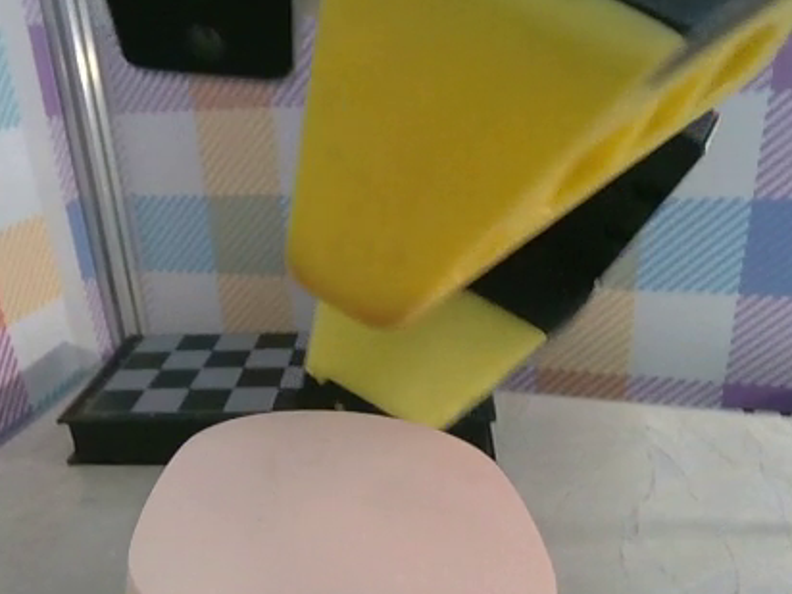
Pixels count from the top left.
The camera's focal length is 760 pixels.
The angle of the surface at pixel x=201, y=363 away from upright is 90°.
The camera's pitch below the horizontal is 20°.
